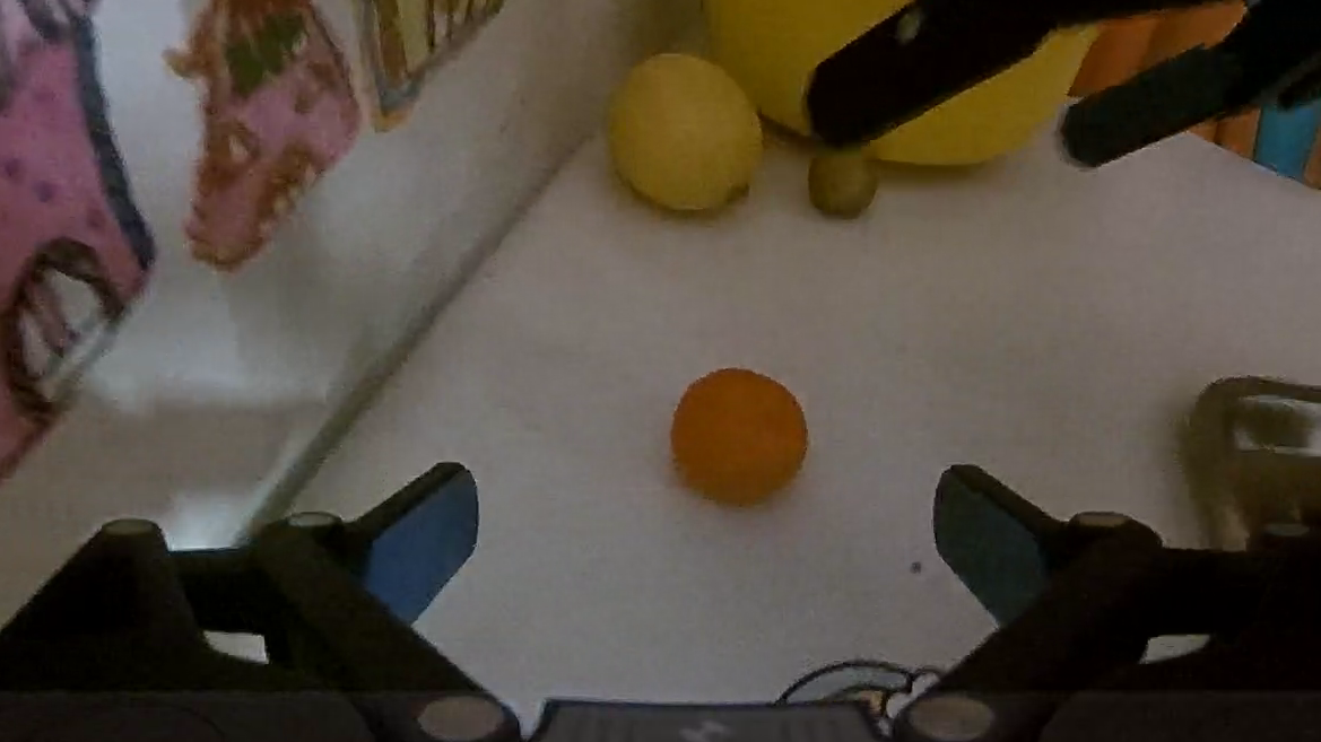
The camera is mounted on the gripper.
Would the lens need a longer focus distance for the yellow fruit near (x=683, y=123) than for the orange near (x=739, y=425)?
Yes.
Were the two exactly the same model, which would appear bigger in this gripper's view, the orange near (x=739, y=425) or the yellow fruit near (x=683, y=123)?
The orange.
